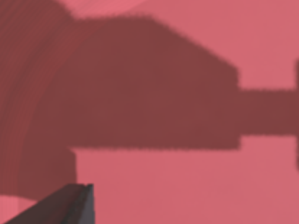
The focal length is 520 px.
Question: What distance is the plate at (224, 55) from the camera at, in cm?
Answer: Depth: 15.5 centimeters.

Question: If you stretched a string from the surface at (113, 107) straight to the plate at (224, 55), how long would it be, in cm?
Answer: Looks like 3.8 centimeters.

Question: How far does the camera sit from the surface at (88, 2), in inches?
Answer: The depth is 6.1 inches.

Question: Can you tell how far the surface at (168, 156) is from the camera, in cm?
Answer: The camera is 16.4 centimeters from the surface at (168, 156).

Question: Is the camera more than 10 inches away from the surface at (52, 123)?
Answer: No

